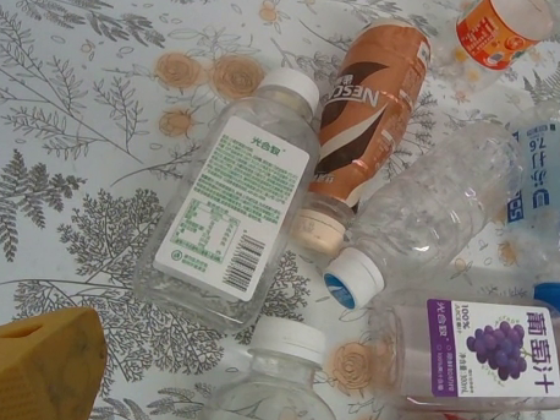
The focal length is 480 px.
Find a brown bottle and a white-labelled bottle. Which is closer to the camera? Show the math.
Brown bottle: pixel (367, 112), depth: about 30.4 cm
White-labelled bottle: pixel (209, 260), depth: about 24.2 cm
Compare the depths: 24.2 < 30.4
Closer to the camera: white-labelled bottle
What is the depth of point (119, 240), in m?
0.269
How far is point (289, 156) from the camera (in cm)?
28.3
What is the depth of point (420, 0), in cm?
44.9
